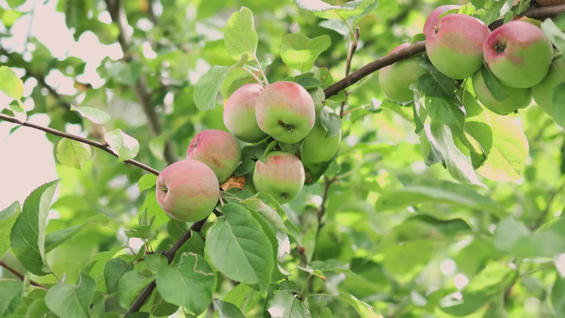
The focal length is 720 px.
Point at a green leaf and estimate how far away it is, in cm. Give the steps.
Pixel: (437, 197)
Opposite edges: (379, 195), (502, 207)
Apparent span = sqrt((502 - 379)**2 + (207 - 195)**2) = 124 px
Real span ~ 10.5 cm
Depth = focal length * real span / apparent span = 720 * 10.5 / 124 = 61.0 cm
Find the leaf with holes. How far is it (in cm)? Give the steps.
Pixel: (240, 247)
Opposite edges: (221, 209), (264, 289)
Apparent span = sqrt((264 - 221)**2 + (289 - 209)**2) = 91 px
Real span ~ 8.3 cm
Depth = focal length * real span / apparent span = 720 * 8.3 / 91 = 65.7 cm
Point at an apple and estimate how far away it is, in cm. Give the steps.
Pixel: (518, 54)
Opposite edges: (488, 35), (547, 72)
Apparent span = sqrt((547 - 488)**2 + (72 - 35)**2) = 70 px
Real span ~ 6.1 cm
Depth = focal length * real span / apparent span = 720 * 6.1 / 70 = 62.7 cm
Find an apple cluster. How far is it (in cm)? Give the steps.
Pixel: (225, 150)
Opposite edges: (157, 201), (318, 111)
Apparent span = sqrt((318 - 157)**2 + (201 - 111)**2) = 184 px
Real span ~ 19.3 cm
Depth = focal length * real span / apparent span = 720 * 19.3 / 184 = 75.5 cm
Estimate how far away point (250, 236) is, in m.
0.668
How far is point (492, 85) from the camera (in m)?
0.689
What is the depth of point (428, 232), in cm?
68.0
